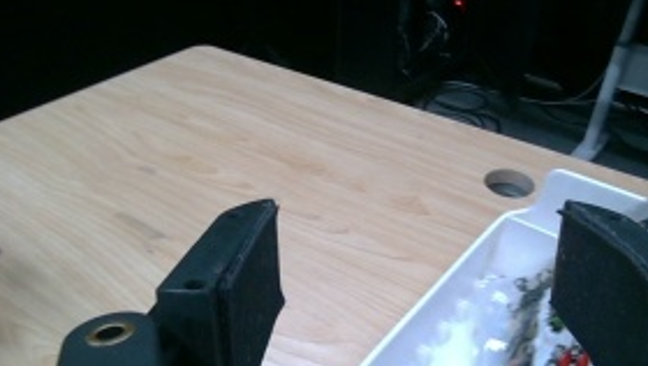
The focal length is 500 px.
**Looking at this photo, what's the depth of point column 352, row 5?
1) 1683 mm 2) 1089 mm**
1

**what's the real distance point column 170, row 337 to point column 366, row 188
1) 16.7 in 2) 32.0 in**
1

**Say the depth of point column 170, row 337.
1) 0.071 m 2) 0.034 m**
1

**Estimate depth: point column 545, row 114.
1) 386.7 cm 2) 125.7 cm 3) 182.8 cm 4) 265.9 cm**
3

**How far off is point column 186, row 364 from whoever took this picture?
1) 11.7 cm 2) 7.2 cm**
2

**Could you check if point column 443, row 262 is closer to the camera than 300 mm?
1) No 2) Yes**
1

